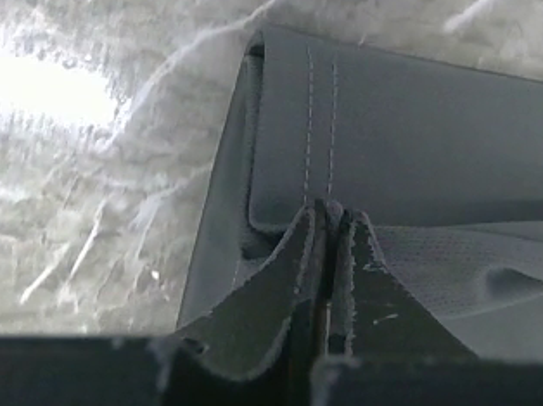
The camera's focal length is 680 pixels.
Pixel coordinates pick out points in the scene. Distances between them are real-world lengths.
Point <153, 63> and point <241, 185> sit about 4 cm from each other.
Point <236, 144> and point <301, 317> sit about 12 cm from each other.
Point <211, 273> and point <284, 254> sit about 10 cm from each other.
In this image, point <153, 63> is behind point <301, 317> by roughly 10 cm.
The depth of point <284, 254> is 12 cm.
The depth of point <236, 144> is 20 cm.
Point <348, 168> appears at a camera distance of 21 cm.
